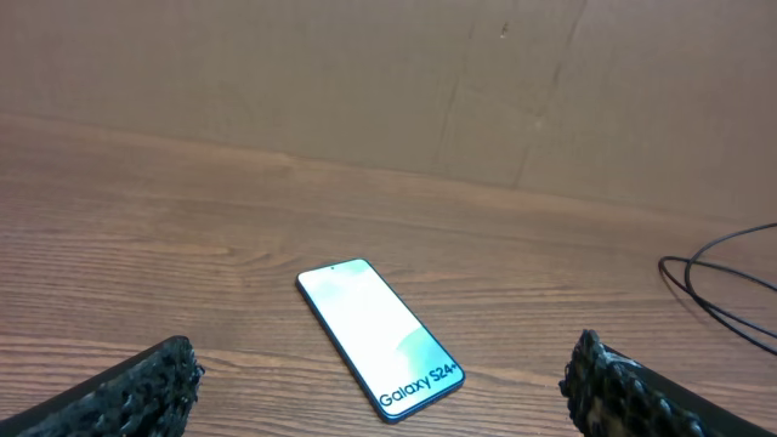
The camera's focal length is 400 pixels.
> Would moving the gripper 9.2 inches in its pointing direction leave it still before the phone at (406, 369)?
Nope
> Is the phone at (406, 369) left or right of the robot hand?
Right
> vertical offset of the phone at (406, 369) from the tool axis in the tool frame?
Down 6.1 inches
